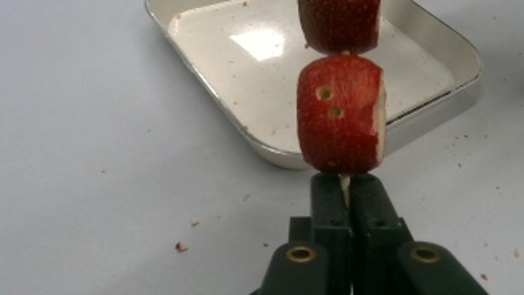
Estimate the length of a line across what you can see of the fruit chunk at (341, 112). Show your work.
Real span: about 2.7 cm
Edge pixels: (341, 55), (341, 173)
Span in the image = 173 - 55 = 118 px
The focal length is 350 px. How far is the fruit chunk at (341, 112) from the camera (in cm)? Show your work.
Depth = focal length * real span / span in the image = 350 * 2.7 / 118 = 8.0 cm
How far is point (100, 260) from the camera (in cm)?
12.3
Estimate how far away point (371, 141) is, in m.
0.08
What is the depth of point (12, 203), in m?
0.13
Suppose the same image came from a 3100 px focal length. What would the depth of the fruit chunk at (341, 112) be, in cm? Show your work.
Depth = focal length * real span / span in the image = 3100 * 2.7 / 118 = 70.9 cm
